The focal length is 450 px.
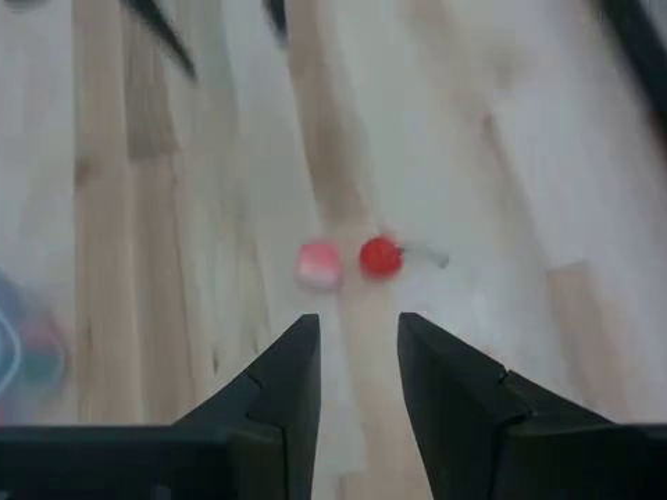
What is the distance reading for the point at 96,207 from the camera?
0.32 m

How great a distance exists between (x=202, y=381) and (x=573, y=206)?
10.15 inches

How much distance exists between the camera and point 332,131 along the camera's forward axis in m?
0.32

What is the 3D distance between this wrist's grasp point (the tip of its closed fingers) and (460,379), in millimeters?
40

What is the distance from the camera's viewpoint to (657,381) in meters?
0.26

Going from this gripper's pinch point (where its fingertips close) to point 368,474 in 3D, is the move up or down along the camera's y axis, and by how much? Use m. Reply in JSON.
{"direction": "down", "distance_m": 0.107}

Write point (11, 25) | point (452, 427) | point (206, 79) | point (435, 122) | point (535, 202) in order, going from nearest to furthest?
point (452, 427) < point (535, 202) < point (435, 122) < point (206, 79) < point (11, 25)

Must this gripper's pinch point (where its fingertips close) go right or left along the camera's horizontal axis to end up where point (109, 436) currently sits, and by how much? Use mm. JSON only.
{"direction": "left", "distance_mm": 25}

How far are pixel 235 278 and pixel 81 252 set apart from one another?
0.12 meters

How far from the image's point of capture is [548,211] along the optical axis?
0.951 ft

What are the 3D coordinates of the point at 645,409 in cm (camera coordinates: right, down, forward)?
(17.1, 8.7, 25.1)

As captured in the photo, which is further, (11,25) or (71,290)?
(11,25)

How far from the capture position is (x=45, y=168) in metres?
0.34

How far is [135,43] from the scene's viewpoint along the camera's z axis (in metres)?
0.36

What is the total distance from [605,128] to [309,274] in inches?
8.60

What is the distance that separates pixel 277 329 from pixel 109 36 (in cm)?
28.9

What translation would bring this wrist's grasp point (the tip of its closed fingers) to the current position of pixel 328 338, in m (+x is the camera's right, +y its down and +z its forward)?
(-0.010, 0.035, 0.169)

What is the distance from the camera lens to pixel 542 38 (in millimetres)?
329

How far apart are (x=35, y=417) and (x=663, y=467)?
1.111 ft

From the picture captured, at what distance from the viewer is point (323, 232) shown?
30.0cm

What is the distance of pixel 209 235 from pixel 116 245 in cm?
6.8

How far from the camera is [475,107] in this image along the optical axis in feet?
1.04

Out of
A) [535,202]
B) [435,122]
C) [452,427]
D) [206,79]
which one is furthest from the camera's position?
[206,79]

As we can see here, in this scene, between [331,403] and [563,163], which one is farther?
[563,163]

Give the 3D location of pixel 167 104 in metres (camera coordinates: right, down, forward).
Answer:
(-0.128, -0.112, 0.344)

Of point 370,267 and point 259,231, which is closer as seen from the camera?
point 370,267

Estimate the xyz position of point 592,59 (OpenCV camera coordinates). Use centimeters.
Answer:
(18.1, -13.4, 32.0)
